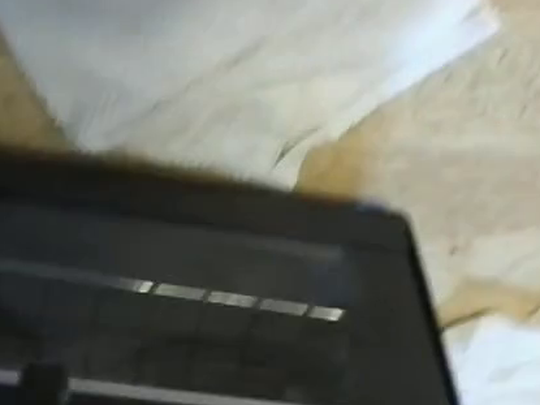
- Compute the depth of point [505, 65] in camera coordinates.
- Approximately 48.4 centimetres
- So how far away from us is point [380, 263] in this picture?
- Approximately 46.6 centimetres
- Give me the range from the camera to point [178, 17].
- Approximately 44.4 centimetres
